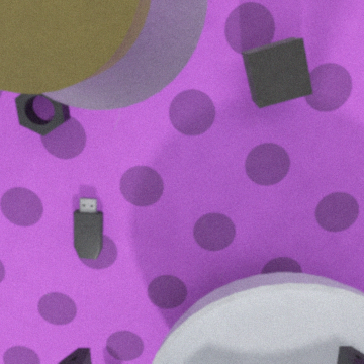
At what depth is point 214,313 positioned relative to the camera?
0.689 feet

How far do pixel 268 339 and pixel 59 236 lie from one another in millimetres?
121

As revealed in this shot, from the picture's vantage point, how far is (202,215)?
0.656 ft

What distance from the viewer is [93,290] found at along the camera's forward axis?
21.6 cm

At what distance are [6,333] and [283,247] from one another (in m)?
0.15

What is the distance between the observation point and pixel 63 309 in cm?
22.0

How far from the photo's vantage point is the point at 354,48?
0.566ft

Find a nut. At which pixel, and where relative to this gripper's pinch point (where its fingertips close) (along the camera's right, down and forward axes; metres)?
(32,117), offset (-0.077, -0.094, 0.026)

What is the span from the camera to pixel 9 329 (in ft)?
0.74

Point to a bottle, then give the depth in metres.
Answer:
(65, 44), 0.051 metres

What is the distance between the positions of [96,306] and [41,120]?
0.328ft

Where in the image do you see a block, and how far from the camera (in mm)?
(277, 72), 156 mm

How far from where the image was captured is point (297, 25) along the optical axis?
170 mm

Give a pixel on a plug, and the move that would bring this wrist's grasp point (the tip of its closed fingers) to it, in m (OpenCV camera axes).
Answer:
[88, 228], offset (-0.057, -0.044, 0.043)

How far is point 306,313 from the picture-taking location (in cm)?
21.2

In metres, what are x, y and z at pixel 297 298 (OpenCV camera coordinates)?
(0.059, 0.059, 0.209)

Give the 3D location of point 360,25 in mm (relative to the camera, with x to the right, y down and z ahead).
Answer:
(73, -64, 169)
